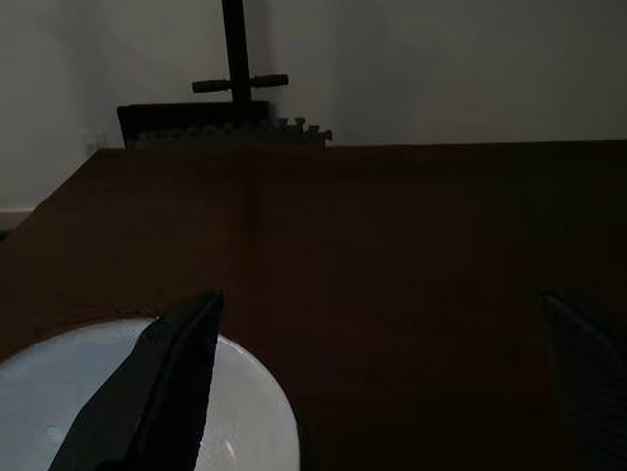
How far back from the lens is the spot at [413, 275] in m?
Answer: ~0.371 m.
The spot at [146, 388] or the spot at [274, 127]: which one is nearer the camera?
Answer: The spot at [146, 388].
How much distance separates the camera from the spot at [542, 209] in m?
Answer: ~0.456 m.
What's the depth of the spot at [261, 447] in this frame in m?
Answer: ~0.221 m.
Along the viewing direction, how far away is the spot at [561, 357] in m?
Answer: ~0.098 m.
Depth estimate for the spot at [254, 448], please. Answer in m.
Answer: ~0.224 m.
How far apart are the spot at [261, 447] and the spot at [542, 209] in real space, point to point in m?
Answer: ~0.344 m.
